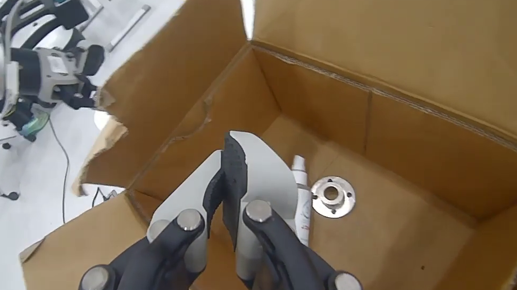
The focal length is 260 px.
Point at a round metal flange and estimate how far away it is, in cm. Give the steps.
Pixel: (333, 197)
Endpoints: (331, 175), (335, 218)
Apparent size = sqrt((335 - 331)^2 + (218 - 175)^2) = 43 px
True size: about 5.6 cm
Distance from the camera = focal length * true size / apparent size = 260 * 5.6 / 43 = 33.9 cm
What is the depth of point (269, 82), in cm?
34.9
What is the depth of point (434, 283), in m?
0.257
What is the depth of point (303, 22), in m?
0.236
